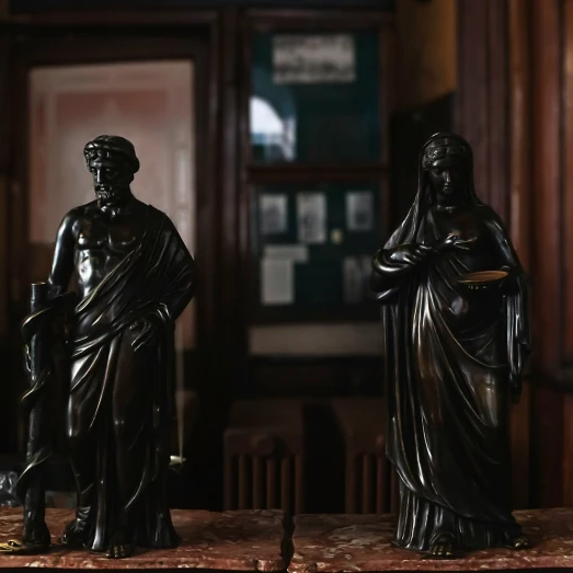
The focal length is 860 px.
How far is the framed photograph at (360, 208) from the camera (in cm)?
387.1
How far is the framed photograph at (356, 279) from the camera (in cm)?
389.6
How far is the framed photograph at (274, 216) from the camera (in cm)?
387.7
